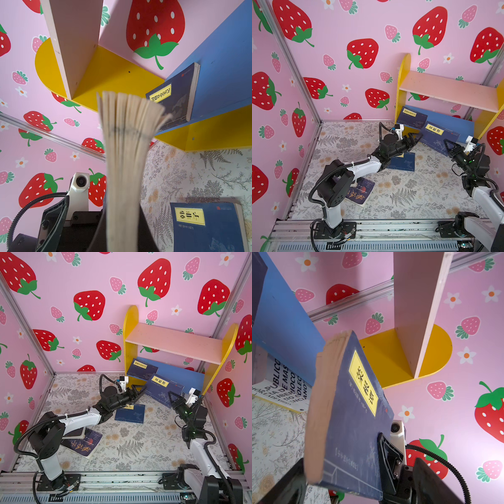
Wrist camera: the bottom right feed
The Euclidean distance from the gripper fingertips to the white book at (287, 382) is 287 mm.
